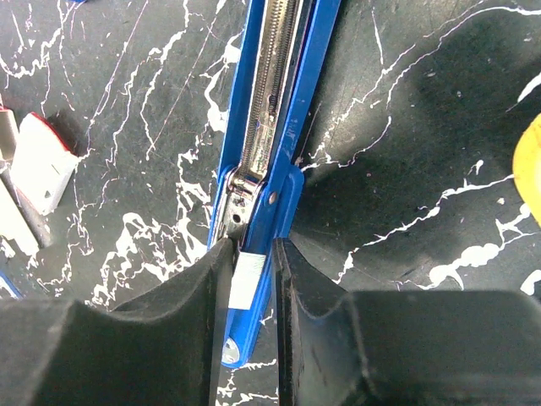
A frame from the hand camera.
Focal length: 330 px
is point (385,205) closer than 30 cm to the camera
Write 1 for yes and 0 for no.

1

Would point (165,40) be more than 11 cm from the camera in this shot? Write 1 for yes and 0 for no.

1

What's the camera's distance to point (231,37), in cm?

About 14.0 cm.

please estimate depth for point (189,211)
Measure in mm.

About 193 mm.

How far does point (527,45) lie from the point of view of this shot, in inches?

About 3.8 in.

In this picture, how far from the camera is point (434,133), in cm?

About 11.7 cm.

